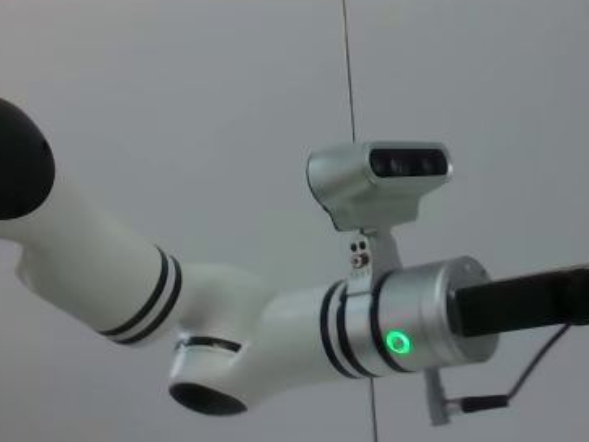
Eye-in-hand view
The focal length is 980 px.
depth of pixel (67, 54): 838 millimeters
pixel (411, 352) depth (from camera): 502 millimeters
nearest to cam (pixel (283, 34)|pixel (306, 327)): pixel (306, 327)
depth of pixel (384, 91): 853 millimeters
pixel (411, 352) → pixel (183, 259) length: 384 millimeters
pixel (169, 55) camera depth: 843 millimeters
pixel (183, 259) distance to camera: 852 millimeters
